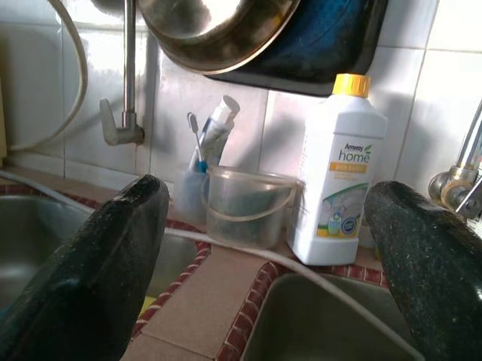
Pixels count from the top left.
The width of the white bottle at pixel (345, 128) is 0.083 m.
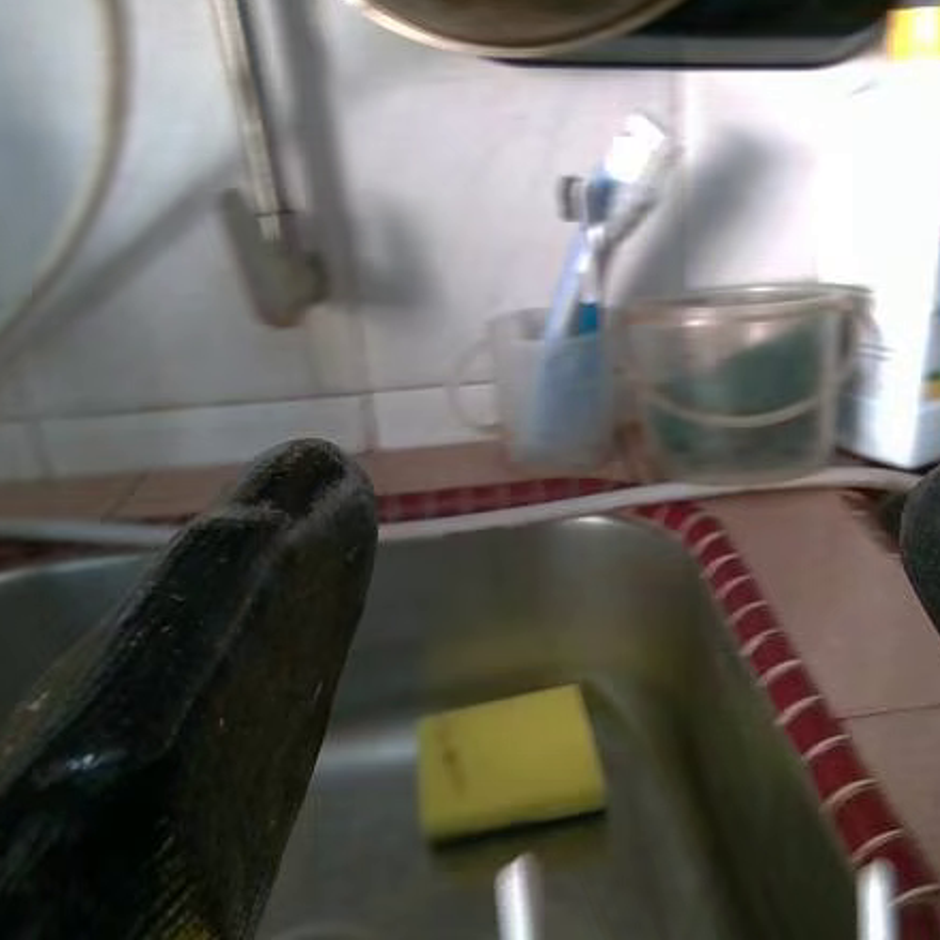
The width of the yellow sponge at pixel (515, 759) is 0.065 m.
